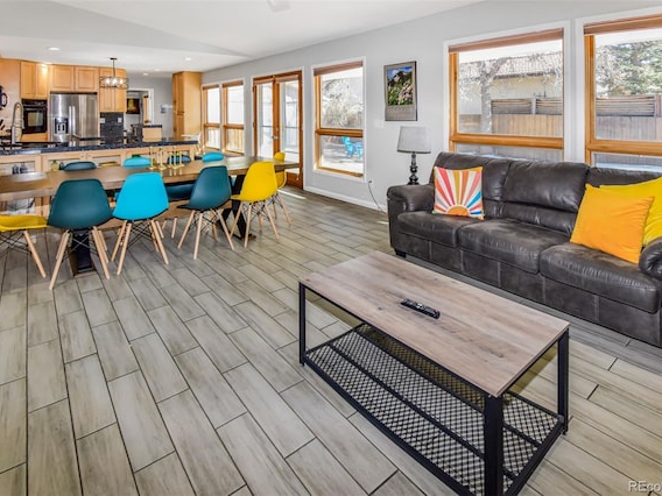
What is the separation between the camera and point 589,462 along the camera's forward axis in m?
1.63

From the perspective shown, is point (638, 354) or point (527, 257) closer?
point (638, 354)

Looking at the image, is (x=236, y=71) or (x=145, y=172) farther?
(x=236, y=71)

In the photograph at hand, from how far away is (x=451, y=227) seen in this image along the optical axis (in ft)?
11.3

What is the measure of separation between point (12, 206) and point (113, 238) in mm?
1640

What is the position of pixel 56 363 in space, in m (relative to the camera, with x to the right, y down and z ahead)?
(-1.49, 0.63, 2.31)

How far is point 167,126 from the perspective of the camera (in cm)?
1141

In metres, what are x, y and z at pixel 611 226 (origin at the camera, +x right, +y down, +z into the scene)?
(1.77, -0.14, 2.69)

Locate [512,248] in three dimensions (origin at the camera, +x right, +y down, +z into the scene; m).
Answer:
(1.27, 0.00, 2.97)

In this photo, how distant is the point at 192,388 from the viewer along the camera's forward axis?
2.11 meters

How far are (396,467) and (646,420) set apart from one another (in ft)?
3.78

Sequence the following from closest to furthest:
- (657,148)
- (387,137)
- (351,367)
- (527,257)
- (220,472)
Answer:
(220,472) → (351,367) → (527,257) → (657,148) → (387,137)

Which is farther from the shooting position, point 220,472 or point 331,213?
point 331,213

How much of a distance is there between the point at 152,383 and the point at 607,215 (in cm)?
288

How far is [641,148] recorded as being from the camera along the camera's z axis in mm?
3490

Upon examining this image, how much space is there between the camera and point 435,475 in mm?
1568

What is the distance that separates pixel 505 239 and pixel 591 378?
3.78ft

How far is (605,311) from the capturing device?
248 cm

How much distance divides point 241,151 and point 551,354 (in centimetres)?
827

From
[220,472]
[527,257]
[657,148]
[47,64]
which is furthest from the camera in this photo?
[47,64]

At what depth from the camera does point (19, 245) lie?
439 cm

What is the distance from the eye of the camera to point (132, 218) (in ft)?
11.9

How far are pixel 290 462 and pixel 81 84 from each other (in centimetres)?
908
